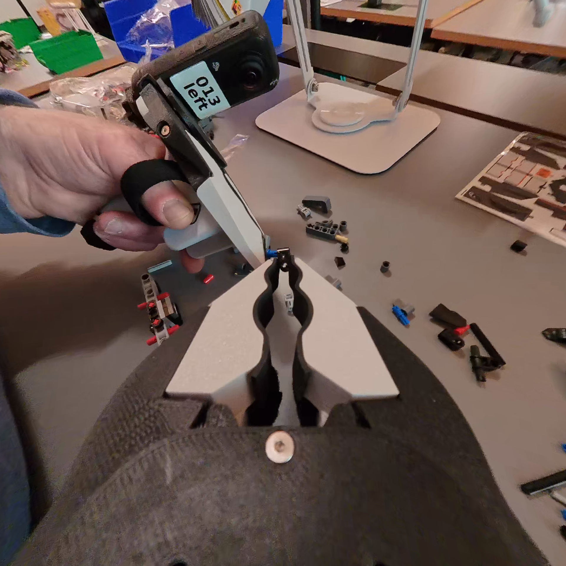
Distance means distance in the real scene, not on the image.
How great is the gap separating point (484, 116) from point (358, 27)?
1832 mm

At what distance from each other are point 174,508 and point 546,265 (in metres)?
0.292

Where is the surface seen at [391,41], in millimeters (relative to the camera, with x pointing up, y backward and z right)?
(1441, -1418, 647)

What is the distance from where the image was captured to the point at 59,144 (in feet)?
0.473

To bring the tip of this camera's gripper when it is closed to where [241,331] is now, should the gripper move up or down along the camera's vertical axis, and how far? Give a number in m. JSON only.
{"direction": "down", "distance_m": 0.032}

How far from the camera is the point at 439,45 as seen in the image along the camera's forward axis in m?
1.303

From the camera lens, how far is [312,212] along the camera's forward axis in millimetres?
258

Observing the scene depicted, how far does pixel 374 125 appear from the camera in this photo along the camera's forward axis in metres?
0.328

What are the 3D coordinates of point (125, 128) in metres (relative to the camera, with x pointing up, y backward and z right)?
(0.101, -0.155, -0.103)

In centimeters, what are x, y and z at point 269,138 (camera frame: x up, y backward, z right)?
(20.9, -34.3, -2.0)

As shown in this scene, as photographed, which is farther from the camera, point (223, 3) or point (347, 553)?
point (223, 3)

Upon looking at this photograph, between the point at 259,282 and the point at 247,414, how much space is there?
0.106 m

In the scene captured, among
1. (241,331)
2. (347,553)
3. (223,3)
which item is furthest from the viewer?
(223,3)

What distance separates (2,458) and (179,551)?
0.609ft

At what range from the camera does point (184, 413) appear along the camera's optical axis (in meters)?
0.059

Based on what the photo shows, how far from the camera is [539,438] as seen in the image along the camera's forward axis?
5.58 inches

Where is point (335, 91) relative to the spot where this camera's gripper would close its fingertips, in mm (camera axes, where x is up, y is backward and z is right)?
(297, -235, 84)

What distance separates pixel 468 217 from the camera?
233mm

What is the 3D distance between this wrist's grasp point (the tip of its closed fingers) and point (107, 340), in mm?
170

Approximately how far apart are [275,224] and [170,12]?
399mm

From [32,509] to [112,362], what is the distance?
0.089m

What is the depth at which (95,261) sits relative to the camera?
0.250 meters

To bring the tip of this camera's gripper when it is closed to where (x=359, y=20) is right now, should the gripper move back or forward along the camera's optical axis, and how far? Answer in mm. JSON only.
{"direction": "forward", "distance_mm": 1337}

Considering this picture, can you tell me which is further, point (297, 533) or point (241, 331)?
point (241, 331)

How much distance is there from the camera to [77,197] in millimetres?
171

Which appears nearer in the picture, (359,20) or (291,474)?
(291,474)

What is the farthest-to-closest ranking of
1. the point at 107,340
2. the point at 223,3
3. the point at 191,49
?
the point at 223,3
the point at 107,340
the point at 191,49
